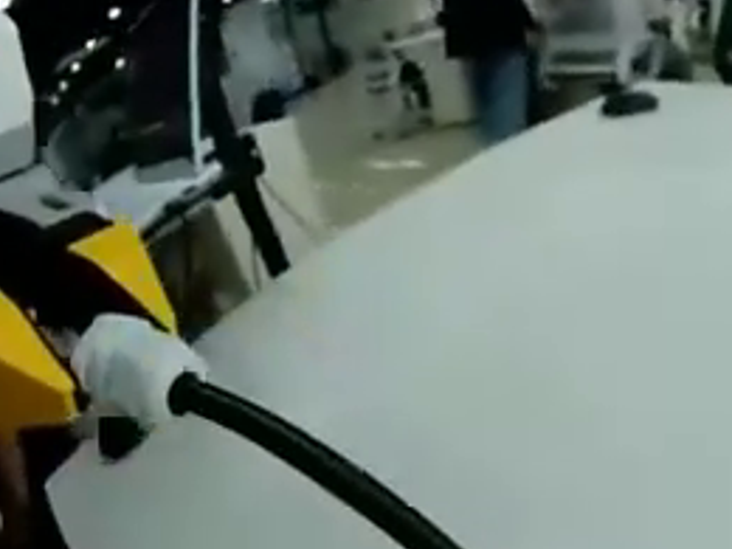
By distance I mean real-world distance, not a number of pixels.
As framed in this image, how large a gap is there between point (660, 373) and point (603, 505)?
111mm

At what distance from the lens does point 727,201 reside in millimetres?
522

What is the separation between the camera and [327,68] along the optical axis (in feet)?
18.66

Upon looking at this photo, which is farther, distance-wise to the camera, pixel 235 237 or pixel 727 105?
pixel 235 237

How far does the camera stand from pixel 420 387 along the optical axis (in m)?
0.41

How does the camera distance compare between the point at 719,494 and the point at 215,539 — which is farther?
the point at 215,539

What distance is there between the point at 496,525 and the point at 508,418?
0.08m

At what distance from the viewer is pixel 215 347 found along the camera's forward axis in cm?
60.1

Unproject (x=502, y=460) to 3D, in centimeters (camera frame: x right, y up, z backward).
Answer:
(7.6, -10.4, -31.7)

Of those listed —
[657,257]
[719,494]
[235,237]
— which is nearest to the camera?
[719,494]

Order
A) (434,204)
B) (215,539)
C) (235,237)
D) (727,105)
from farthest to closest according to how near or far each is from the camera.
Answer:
(235,237) > (727,105) > (434,204) > (215,539)

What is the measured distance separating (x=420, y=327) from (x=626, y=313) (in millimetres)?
164

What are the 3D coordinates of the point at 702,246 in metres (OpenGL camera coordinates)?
(0.281, 0.036, -0.454)

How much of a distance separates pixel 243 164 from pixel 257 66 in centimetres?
530.3

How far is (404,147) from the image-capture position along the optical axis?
4036 millimetres

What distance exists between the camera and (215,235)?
2225 millimetres

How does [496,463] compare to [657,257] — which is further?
[657,257]

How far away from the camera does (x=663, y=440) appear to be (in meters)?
0.28

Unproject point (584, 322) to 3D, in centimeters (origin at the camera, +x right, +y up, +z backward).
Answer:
(15.6, -3.2, -40.8)

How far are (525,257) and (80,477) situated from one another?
463mm

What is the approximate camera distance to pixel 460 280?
53.3 centimetres

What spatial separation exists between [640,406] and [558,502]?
0.276ft

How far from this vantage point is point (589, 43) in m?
2.59
